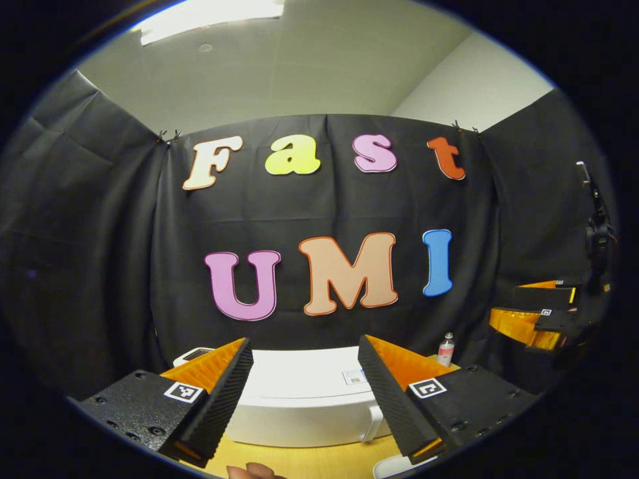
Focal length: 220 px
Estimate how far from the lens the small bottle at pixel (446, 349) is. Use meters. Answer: around 0.547 m
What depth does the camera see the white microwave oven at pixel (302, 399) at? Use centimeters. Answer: around 26.4 cm
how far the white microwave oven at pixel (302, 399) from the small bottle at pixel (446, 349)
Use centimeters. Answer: around 56.5 cm
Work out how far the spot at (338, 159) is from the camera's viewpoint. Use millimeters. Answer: around 796 mm
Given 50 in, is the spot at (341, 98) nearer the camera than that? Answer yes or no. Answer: no
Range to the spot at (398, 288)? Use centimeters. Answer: around 71.3 cm
